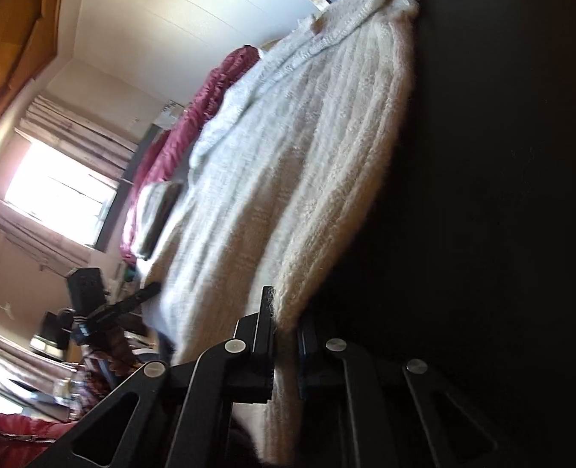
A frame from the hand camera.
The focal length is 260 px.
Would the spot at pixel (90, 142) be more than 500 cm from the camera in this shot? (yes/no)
no
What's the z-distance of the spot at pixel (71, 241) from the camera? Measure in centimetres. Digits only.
220.0
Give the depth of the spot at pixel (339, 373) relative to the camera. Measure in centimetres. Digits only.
7.0
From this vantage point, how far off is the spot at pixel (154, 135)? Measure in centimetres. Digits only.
290.8
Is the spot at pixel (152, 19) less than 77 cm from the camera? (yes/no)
no
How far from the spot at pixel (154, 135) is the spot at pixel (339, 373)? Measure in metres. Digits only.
3.566
